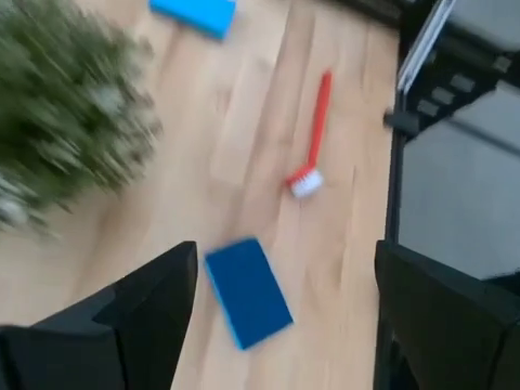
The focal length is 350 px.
Operator: What planar nudge makes the fingers point straight at the sponge at (246, 291)? Answer in centimetres. Use signs: + is right and up.
Robot: -2.2, -16.4
Operator: In the direction the fingers point, how far is the sponge at (246, 291) ahead of the jaws? Answer in centimetres.
Robot: 21.7
